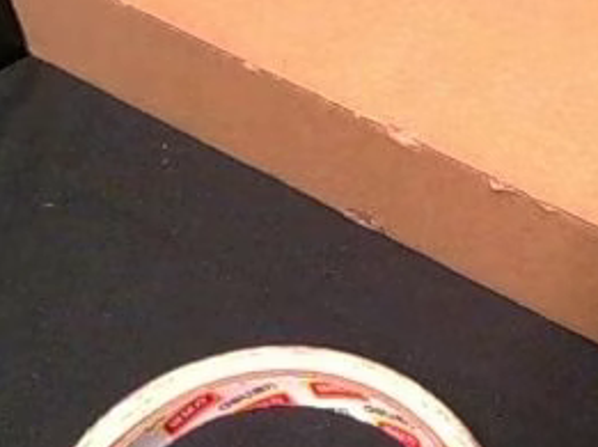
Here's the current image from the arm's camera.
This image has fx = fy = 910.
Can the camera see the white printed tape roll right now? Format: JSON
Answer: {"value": true}
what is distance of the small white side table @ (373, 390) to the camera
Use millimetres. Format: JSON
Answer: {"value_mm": null}
